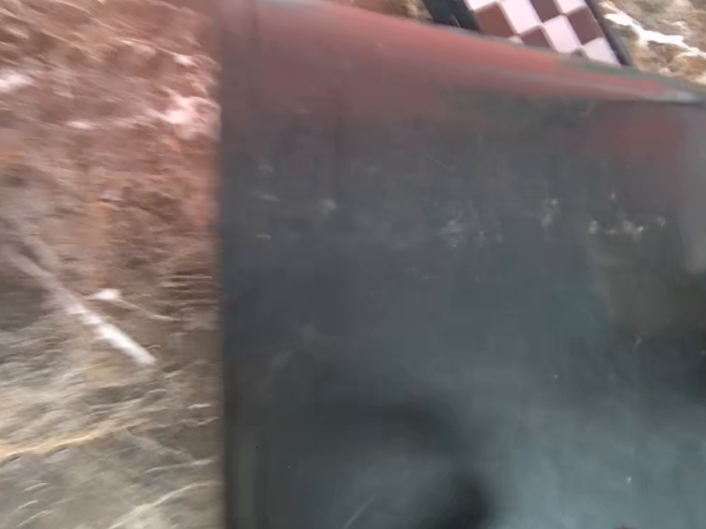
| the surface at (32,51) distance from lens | 11 in |
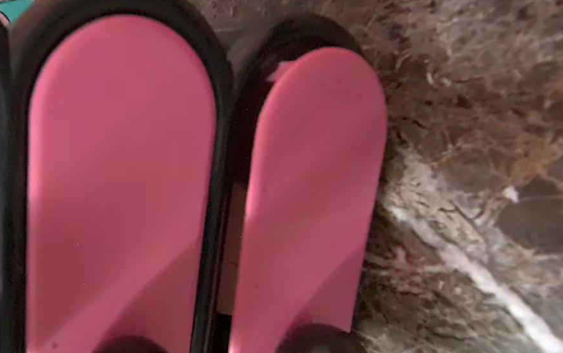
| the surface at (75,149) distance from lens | 4 in |
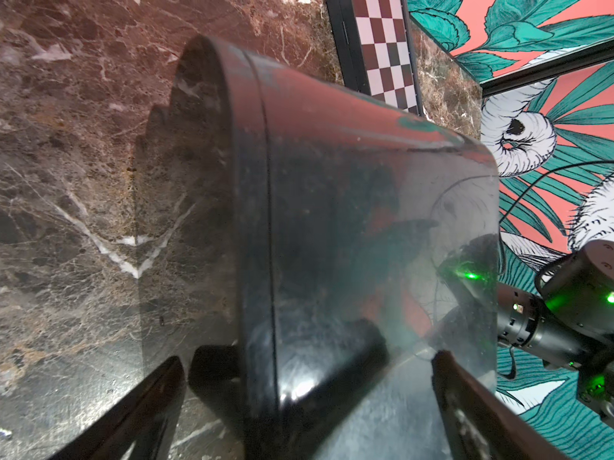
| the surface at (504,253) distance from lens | 27 in |
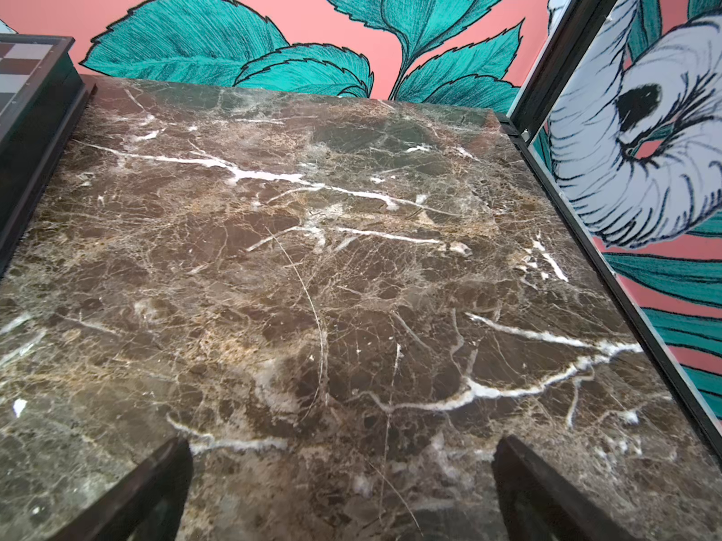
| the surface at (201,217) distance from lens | 9 in |
